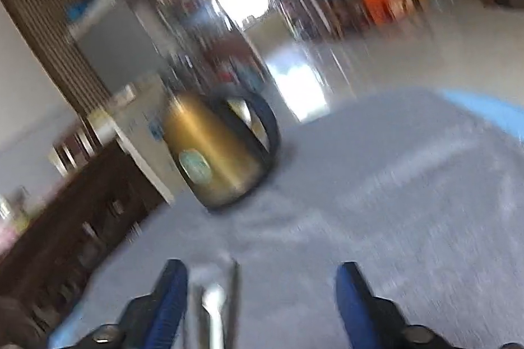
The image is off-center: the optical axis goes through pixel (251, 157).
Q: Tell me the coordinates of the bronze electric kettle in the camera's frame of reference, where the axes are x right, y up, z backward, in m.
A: (-0.064, 0.037, -0.563)
